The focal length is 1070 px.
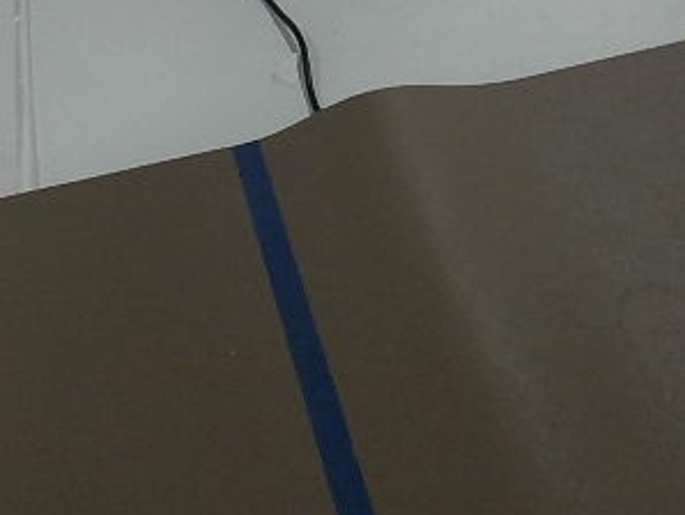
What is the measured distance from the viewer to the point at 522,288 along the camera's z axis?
0.348m

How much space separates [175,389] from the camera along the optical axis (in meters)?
0.330

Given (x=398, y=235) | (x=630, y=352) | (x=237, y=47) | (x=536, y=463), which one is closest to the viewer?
(x=536, y=463)

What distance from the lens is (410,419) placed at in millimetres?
323

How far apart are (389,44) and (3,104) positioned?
20.4cm

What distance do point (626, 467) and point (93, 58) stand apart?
0.365 metres

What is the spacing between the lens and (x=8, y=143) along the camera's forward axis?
0.525 metres

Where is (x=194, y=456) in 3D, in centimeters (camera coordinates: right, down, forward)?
(-4.4, 5.9, 31.7)

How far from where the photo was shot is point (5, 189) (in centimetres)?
50.8

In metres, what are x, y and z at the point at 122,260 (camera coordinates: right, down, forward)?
(-0.074, 0.001, 0.357)

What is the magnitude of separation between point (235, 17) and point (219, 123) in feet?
0.253

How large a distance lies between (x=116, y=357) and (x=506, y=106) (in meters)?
0.166

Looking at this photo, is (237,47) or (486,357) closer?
(486,357)

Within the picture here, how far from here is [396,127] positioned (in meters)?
0.379

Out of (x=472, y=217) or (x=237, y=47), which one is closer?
(x=472, y=217)

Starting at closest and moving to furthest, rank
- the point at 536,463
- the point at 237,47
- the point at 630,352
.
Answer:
the point at 536,463
the point at 630,352
the point at 237,47

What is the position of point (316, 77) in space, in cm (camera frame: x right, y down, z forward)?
(-1.4, -9.3, 54.9)

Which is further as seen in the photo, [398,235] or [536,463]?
[398,235]

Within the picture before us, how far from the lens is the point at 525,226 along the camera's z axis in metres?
0.362

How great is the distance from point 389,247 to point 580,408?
7.9 cm

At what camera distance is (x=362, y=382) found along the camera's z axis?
330mm

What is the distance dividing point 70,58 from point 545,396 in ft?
1.129

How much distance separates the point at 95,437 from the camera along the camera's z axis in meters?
0.321
